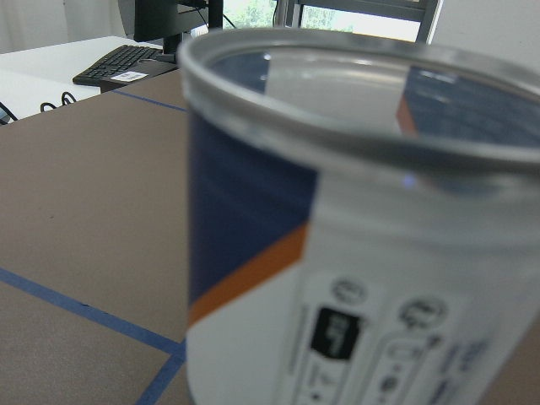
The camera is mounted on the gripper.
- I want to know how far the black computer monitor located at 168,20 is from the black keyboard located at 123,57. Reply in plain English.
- Straight line: 23.1 cm.
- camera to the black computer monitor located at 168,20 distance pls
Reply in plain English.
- Approximately 98.9 cm.
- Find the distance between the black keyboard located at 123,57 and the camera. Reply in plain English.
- I'd say 114.1 cm.
